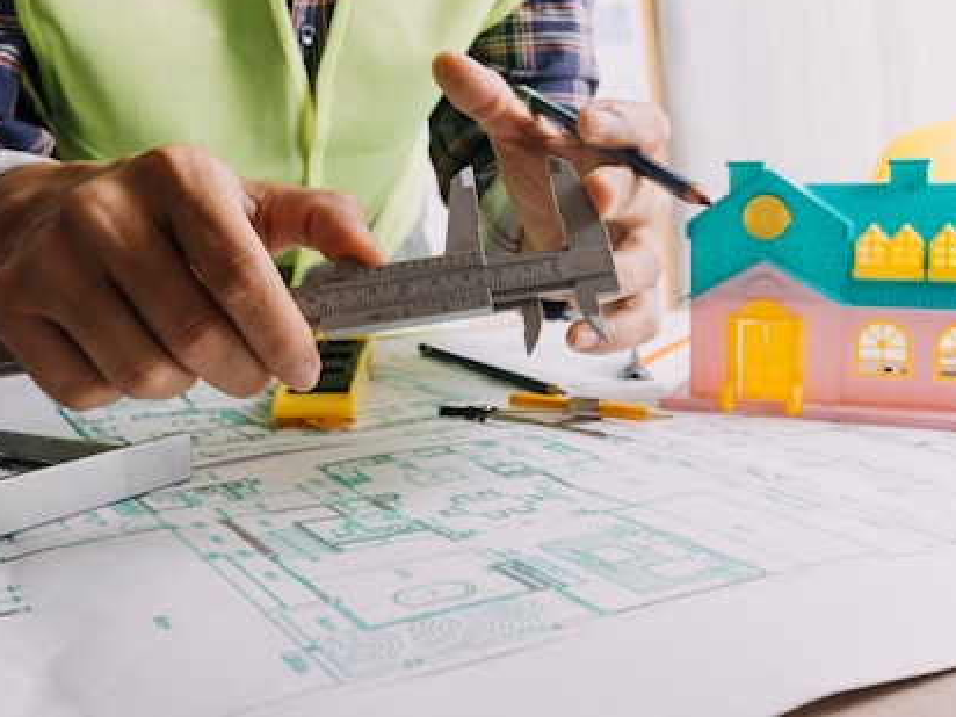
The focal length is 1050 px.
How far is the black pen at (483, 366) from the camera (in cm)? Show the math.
Edge pixels: (417, 347), (563, 394)
True span parallel to the image plane ≈ 11.6 cm
Span in pixels = √((563 - 417)² + (394 - 347)²) = 153 px
Distance from the camera = focal length × true span / span in pixels = 1050 × 11.6 / 153 = 79.6 cm
